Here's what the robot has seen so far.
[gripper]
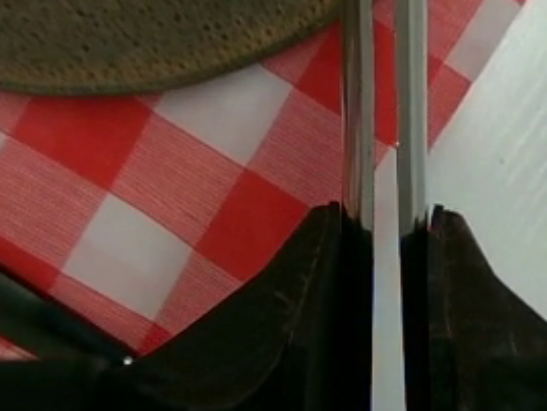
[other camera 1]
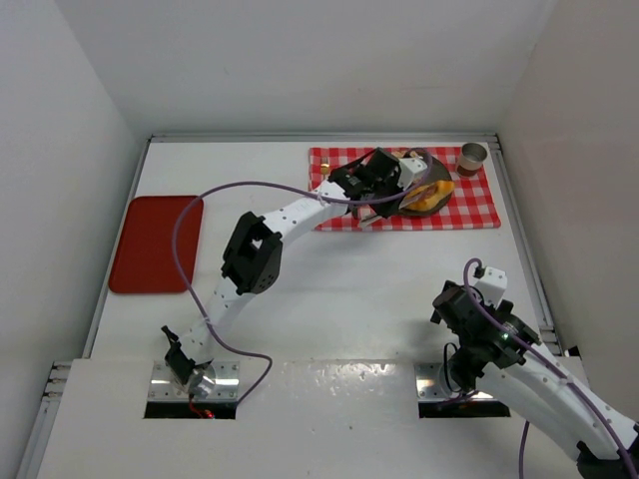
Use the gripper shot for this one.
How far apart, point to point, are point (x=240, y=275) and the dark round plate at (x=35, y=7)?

3.8 in

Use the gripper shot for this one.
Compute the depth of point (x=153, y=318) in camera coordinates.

9.9 in

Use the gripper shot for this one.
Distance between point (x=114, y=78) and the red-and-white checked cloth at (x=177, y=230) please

1.9 in

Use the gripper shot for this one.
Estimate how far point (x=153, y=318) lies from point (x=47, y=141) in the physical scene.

2.4 in

